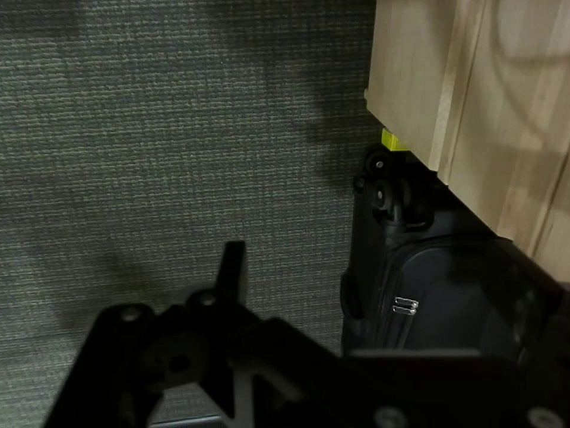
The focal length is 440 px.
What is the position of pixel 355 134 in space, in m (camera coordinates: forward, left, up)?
(0.826, -0.135, 0.152)

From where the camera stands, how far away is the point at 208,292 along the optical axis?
117 mm

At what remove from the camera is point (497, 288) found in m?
0.150

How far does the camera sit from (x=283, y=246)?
0.926 meters

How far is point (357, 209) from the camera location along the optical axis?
872 mm

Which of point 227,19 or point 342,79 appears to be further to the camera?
point 342,79

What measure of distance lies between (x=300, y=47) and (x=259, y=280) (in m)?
0.490

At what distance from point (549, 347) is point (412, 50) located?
50.6cm

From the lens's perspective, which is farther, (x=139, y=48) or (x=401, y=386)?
(x=139, y=48)

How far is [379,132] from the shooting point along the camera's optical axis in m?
0.829

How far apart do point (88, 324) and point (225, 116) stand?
1.841ft

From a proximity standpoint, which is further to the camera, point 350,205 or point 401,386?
point 350,205

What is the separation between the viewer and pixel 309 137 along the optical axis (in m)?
0.818

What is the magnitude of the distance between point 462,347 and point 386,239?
0.891ft

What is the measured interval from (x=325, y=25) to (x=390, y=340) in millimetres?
557

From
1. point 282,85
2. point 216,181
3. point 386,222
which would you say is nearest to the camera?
point 386,222

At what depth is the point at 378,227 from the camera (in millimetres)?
727

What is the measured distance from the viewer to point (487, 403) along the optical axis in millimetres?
83

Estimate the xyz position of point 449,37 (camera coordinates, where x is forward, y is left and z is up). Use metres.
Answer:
(0.439, -0.166, 0.177)

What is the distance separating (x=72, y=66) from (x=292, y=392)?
769mm

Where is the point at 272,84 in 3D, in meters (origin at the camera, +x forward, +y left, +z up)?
(0.763, 0.022, 0.226)

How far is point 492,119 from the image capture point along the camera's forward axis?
1.226 ft

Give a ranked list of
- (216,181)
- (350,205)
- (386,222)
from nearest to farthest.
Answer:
(386,222)
(216,181)
(350,205)
